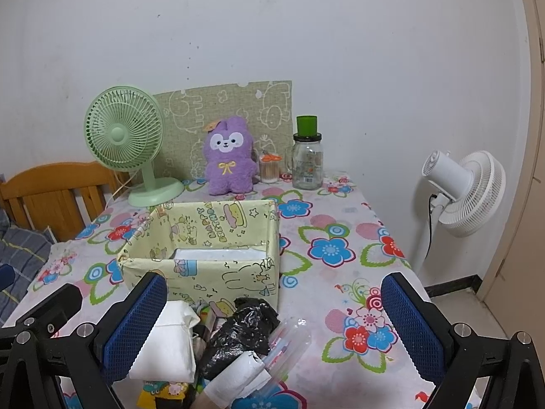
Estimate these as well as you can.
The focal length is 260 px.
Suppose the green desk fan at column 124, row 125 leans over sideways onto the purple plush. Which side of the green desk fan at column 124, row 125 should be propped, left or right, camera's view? right
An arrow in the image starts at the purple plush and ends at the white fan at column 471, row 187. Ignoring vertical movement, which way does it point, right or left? right
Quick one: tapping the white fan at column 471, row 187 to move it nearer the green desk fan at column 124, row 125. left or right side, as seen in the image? right
